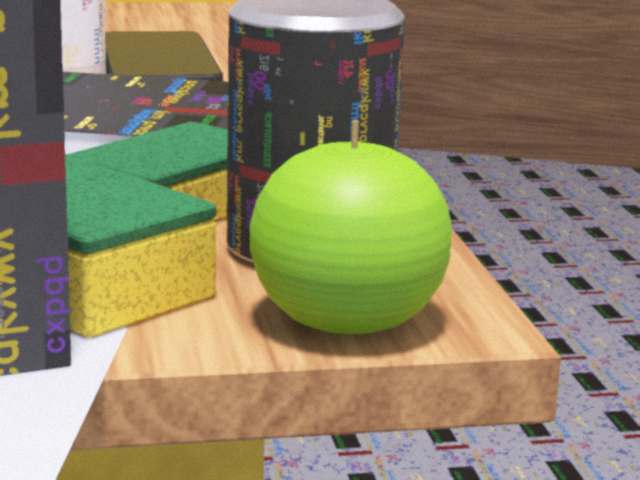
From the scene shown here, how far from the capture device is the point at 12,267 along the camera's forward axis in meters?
0.490

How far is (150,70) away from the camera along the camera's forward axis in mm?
937

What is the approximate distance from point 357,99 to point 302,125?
0.025 m

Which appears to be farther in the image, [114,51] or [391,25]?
[114,51]

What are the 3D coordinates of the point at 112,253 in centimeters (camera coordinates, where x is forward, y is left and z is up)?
(53.1, 7.7, -0.5)

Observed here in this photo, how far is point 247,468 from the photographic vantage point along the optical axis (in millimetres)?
1397

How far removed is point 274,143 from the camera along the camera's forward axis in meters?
0.586

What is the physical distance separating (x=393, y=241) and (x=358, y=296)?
0.024 metres

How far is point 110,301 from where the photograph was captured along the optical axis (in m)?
0.536

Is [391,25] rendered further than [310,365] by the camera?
Yes

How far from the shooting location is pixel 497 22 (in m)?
3.757

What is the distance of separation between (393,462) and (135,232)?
170.0 cm

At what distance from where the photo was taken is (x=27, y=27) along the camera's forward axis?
18.34 inches

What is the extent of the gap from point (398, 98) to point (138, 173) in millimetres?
121

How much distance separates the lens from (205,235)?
0.564 m

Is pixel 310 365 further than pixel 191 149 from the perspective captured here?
No

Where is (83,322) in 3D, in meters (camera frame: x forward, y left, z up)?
(0.532, 0.088, -0.031)
